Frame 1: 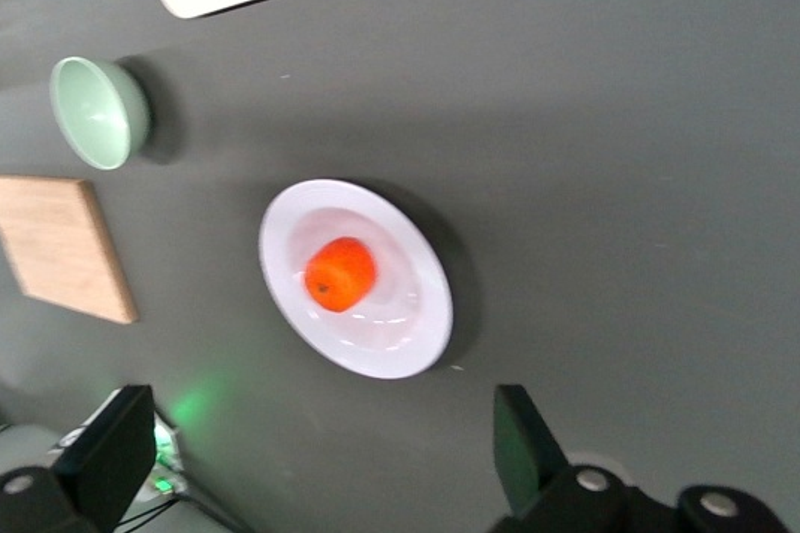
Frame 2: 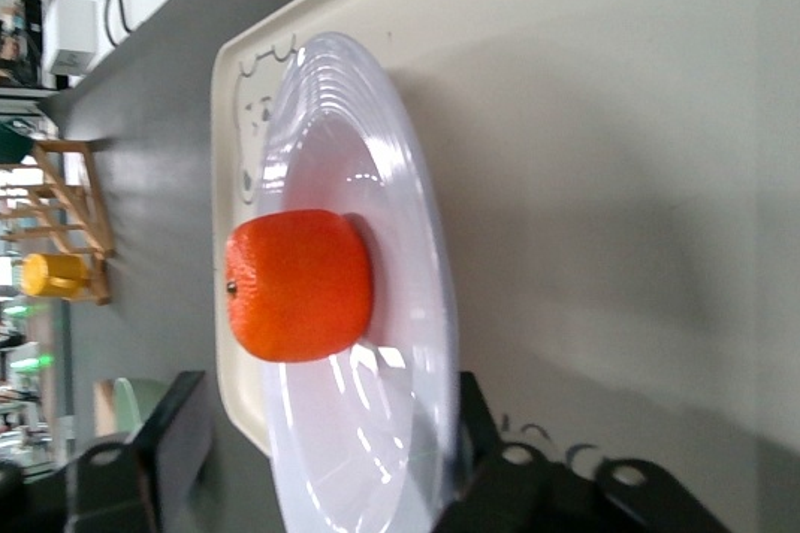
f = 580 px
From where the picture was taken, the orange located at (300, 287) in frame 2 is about 21.5 cm away.
